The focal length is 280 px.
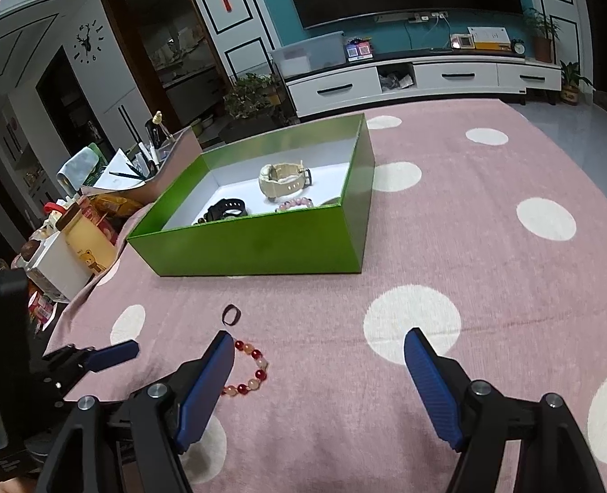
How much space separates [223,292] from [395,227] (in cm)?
18.8

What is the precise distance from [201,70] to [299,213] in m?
3.977

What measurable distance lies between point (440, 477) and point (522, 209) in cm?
25.7

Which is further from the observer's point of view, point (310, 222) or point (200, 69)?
point (200, 69)

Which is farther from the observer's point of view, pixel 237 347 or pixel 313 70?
pixel 313 70

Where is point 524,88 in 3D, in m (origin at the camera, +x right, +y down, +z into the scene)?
(1.504, -1.140, 1.224)

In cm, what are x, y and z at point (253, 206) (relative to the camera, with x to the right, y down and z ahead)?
(-7.1, -5.5, 38.1)

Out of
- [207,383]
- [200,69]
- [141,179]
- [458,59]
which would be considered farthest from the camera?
[200,69]

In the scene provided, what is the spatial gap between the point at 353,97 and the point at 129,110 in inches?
87.21

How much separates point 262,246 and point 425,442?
0.198 metres

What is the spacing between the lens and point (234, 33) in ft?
5.317

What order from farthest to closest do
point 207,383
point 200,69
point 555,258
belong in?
point 200,69
point 555,258
point 207,383

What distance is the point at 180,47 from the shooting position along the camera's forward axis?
9.857 ft

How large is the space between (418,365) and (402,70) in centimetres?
198.9

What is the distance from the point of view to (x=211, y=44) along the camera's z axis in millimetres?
1702

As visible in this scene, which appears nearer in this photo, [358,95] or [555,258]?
[555,258]

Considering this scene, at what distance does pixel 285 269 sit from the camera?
25.8 cm

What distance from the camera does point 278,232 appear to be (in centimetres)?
22.4

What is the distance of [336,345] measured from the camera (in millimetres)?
196

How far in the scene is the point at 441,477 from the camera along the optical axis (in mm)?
103

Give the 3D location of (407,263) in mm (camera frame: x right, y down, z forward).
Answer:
(89, 14, 227)

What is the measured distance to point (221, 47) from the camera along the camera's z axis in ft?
5.606

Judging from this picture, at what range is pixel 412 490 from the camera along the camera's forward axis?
0.104 metres
